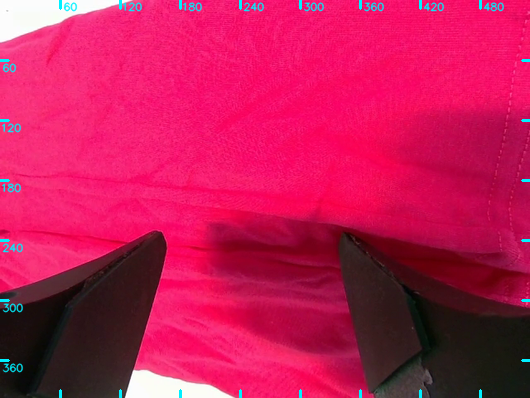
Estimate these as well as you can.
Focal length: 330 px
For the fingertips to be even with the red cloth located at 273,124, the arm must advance 0.039 m.
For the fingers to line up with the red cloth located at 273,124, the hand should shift 0.010 m right.
